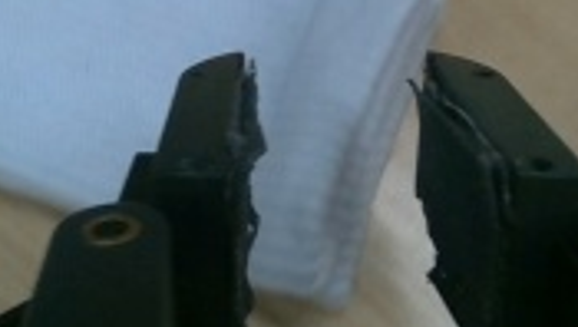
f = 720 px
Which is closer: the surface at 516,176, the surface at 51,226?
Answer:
The surface at 516,176 is in front.
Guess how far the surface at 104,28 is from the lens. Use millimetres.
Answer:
Its depth is about 159 millimeters.
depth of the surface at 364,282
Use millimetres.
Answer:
It's 148 millimeters away.
